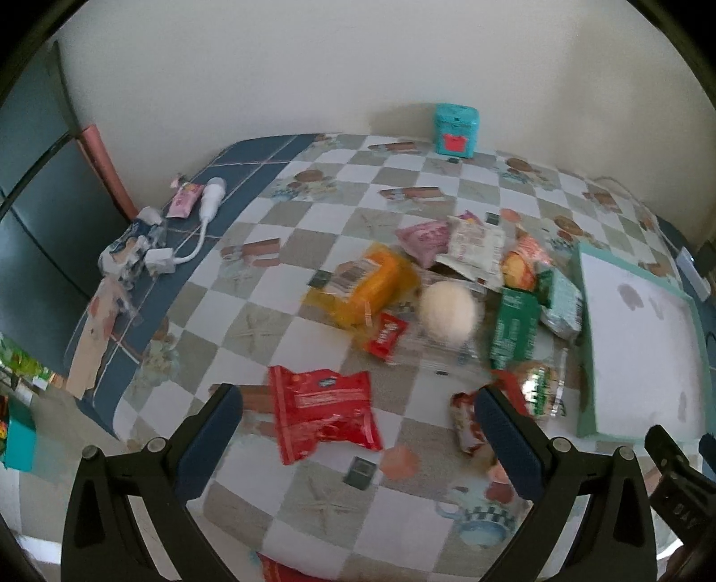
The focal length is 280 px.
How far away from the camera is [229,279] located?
32.0 cm

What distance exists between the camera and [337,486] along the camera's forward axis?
0.602ft

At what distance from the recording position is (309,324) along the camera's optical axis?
271 millimetres

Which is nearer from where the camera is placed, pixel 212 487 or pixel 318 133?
pixel 212 487

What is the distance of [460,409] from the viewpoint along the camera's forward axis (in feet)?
0.622

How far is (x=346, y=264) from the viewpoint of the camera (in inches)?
12.19

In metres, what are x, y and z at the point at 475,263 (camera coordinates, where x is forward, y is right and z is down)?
(0.228, 0.106, -0.040)

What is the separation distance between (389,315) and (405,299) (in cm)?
3.2

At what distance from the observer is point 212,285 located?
0.319 m

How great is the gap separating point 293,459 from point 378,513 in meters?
0.081

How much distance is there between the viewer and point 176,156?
0.714 m

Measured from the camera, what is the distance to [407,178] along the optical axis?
0.397 m

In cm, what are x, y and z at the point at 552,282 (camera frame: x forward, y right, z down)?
(21.9, 19.1, -2.5)

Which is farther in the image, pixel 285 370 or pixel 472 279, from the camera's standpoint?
pixel 472 279

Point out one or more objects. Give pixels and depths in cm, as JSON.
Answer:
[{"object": "red packet", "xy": [325, 412], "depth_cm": 18.0}]

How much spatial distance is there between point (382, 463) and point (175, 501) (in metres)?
0.180

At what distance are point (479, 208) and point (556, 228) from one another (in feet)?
0.404
